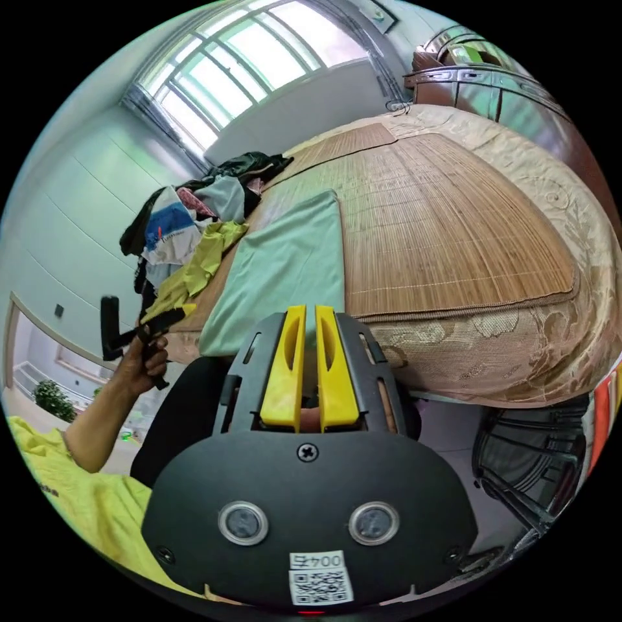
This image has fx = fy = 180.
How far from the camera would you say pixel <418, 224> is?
26.8 cm
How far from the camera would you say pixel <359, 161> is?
51.2 cm
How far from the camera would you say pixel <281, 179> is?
77.6 cm
